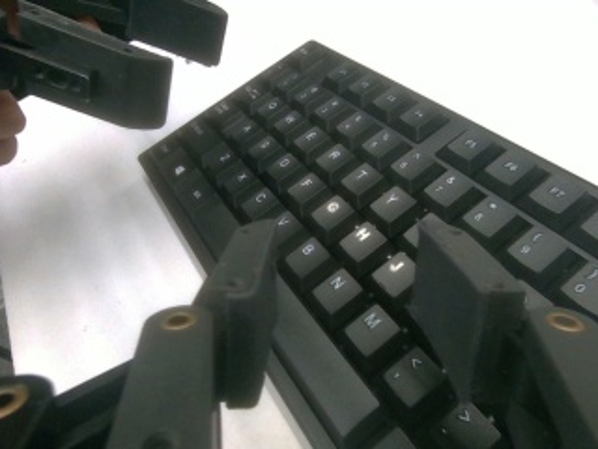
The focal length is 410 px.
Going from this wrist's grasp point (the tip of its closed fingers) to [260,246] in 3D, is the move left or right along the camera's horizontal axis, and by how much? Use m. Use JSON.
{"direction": "left", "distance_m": 0.020}

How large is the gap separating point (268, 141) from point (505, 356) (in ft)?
0.51

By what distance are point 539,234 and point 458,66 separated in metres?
0.14

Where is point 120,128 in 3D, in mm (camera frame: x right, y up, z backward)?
(-124, 67, -285)

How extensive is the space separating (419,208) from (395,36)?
0.16m

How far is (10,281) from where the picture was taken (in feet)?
0.73

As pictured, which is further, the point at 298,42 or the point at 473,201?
the point at 298,42

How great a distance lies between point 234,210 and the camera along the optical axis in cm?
18.7

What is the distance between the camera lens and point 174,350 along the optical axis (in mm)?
61

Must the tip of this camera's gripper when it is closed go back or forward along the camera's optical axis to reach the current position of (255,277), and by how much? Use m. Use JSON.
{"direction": "back", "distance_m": 0.036}

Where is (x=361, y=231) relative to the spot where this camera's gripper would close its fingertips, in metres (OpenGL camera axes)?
(0.012, 0.004, -0.040)

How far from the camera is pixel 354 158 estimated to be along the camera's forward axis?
0.18 m

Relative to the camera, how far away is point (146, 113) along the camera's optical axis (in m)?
0.12

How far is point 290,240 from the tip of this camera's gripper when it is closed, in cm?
5.1

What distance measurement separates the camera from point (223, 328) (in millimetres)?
71

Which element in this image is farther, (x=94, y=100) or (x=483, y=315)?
(x=94, y=100)

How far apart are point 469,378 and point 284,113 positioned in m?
0.17

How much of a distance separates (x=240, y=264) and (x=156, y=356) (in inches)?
1.03

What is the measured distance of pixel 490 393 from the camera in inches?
2.76

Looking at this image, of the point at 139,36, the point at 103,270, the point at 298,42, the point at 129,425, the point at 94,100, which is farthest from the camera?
the point at 298,42

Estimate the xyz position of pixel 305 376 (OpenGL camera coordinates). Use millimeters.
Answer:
(2, -48, -128)

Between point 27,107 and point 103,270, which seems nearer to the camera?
point 103,270

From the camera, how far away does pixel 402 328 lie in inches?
5.16

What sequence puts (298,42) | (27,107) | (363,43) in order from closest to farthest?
1. (363,43)
2. (298,42)
3. (27,107)

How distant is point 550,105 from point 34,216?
0.29 m

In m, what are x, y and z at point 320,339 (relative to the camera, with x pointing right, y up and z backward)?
(0.007, -0.038, -0.134)

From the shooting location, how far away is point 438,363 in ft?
0.39
